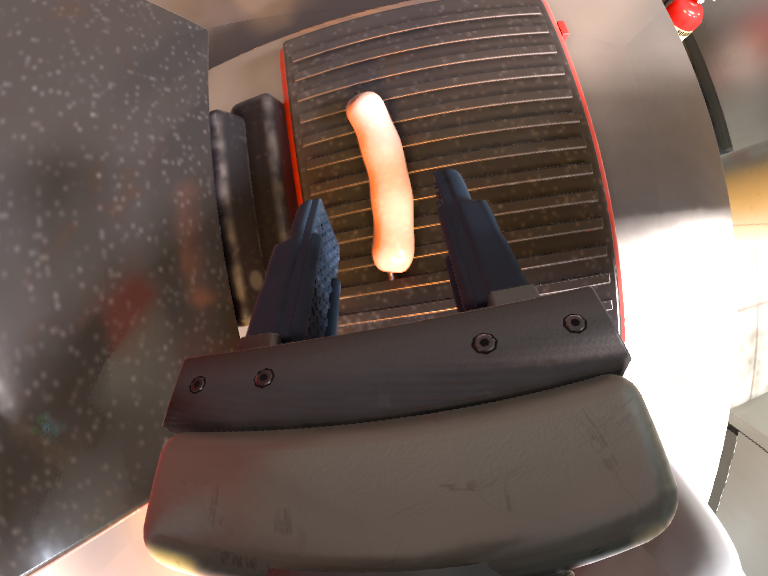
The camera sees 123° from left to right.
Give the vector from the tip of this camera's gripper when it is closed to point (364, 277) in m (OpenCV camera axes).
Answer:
(-0.012, 0.026, 0.083)

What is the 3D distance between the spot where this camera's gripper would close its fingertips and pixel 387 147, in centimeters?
6.6

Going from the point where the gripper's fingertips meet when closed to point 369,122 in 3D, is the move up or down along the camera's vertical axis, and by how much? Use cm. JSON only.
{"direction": "up", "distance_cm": 6.5}

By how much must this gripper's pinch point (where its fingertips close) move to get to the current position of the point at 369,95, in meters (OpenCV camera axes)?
(-0.008, -0.084, 0.045)

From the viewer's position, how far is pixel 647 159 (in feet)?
0.765

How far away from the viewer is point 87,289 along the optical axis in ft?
0.370

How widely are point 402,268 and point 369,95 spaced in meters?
0.108

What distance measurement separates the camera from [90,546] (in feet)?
0.598

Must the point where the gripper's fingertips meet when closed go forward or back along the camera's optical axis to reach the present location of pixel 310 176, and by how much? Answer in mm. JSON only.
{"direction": "forward", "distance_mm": 82}

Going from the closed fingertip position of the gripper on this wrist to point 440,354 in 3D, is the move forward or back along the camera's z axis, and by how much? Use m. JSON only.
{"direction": "back", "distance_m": 0.088}

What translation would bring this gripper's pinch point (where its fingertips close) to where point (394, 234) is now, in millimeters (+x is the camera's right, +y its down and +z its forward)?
(6, 3, 49)

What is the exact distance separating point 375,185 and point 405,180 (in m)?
0.018

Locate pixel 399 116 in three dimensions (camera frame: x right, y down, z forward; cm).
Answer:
(1.0, -11.2, 21.4)

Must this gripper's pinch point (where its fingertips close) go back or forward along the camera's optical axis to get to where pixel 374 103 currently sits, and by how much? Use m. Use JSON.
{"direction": "forward", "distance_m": 0.044}

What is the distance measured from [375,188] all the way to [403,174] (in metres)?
0.018

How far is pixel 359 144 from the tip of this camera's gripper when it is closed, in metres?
0.078

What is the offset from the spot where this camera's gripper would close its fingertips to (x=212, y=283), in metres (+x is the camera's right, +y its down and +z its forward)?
(-0.096, 0.030, 0.034)

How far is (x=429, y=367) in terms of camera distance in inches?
2.39

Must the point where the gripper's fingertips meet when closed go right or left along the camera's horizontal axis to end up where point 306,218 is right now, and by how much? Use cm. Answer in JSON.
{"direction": "left", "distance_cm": 2.9}

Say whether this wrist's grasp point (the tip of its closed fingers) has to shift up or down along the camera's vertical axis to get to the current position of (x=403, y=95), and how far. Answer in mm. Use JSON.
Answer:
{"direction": "up", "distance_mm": 95}
